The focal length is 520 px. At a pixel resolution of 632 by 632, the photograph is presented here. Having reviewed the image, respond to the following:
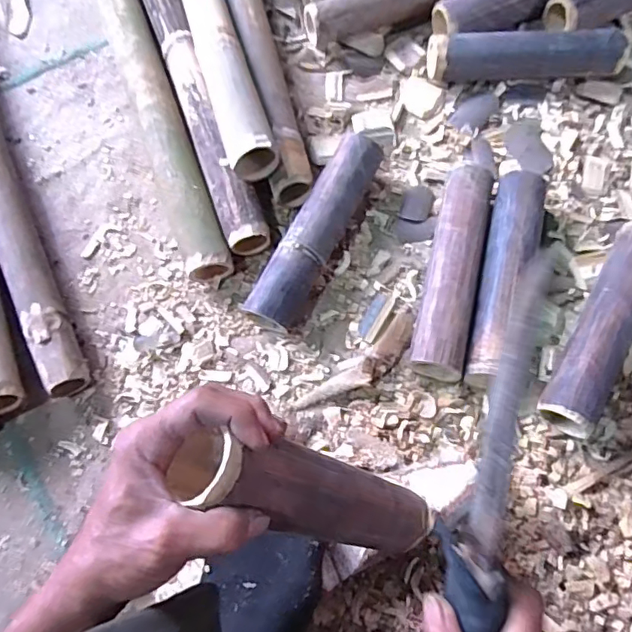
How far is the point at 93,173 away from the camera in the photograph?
2.404ft

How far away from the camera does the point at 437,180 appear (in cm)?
69.9

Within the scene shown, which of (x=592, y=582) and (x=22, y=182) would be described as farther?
(x=22, y=182)

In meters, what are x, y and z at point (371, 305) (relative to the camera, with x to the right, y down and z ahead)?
(0.069, -0.012, 0.639)

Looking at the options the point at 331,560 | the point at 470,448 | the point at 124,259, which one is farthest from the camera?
the point at 124,259

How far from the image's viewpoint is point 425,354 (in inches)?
22.01

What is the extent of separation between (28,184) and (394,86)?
1.701ft

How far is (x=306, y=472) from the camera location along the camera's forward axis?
0.349m

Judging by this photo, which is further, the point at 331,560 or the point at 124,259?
the point at 124,259

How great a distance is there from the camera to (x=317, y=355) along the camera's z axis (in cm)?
62.5

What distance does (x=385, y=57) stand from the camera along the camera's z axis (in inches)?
30.15

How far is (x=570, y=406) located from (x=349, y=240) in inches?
12.82

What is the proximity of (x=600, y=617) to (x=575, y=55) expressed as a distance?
26.75 inches

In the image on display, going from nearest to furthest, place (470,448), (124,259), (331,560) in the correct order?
(331,560) → (470,448) → (124,259)

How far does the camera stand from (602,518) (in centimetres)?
53.6

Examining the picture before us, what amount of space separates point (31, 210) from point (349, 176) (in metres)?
0.413

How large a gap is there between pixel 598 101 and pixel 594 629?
659mm

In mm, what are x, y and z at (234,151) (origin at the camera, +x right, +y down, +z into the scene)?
(-94, -190, 622)

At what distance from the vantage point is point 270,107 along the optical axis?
0.674 meters

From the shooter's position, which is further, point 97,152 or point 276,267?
point 97,152

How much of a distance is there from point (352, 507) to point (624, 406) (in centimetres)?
37.2

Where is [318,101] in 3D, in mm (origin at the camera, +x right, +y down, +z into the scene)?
(5, -303, 753)

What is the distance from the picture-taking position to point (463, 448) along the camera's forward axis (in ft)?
1.874
